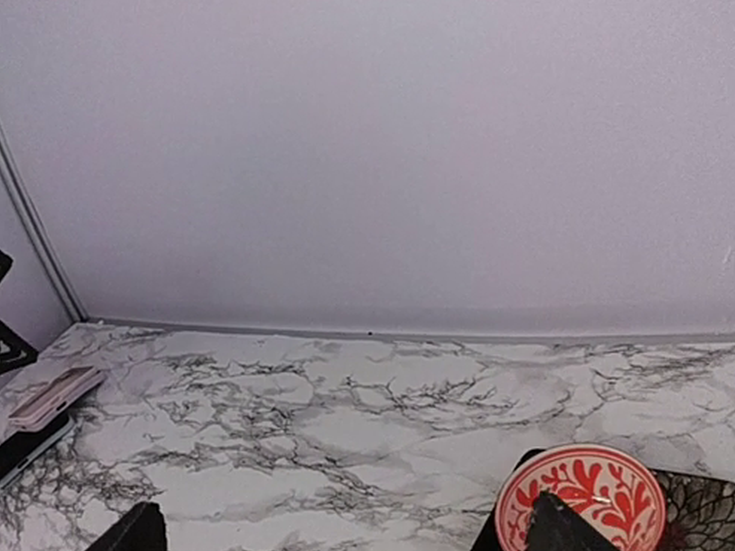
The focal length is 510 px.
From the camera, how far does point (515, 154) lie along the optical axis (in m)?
0.490

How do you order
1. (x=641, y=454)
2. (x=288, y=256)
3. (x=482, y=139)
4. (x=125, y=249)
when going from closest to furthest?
(x=641, y=454)
(x=482, y=139)
(x=288, y=256)
(x=125, y=249)

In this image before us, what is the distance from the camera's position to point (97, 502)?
47.4 cm

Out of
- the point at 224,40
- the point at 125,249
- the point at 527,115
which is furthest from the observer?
the point at 125,249

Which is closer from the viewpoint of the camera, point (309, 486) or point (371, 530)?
point (371, 530)

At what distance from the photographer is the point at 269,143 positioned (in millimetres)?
588

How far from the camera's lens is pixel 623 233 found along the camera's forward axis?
484mm

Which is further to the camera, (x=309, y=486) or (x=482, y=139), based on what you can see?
(x=482, y=139)

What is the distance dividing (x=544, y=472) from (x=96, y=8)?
75.3cm

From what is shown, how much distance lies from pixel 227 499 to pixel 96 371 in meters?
0.356

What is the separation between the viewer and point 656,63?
391mm

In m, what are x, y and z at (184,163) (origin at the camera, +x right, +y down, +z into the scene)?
(-0.245, -0.151, 0.650)

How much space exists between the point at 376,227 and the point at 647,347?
33.5 centimetres

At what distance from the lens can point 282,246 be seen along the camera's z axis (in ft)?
2.162

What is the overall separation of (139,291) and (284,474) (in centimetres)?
50.2

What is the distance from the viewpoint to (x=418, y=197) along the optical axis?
55.4 centimetres

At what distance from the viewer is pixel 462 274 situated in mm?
582

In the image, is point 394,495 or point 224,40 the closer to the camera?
point 394,495

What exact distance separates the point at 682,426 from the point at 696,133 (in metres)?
0.270

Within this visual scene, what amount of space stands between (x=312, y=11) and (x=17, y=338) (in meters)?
0.490

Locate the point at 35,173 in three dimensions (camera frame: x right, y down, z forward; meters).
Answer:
(-0.609, -0.188, 0.796)

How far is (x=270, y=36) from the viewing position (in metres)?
0.518

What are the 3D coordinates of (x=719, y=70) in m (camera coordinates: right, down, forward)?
(0.323, -0.184, 0.368)
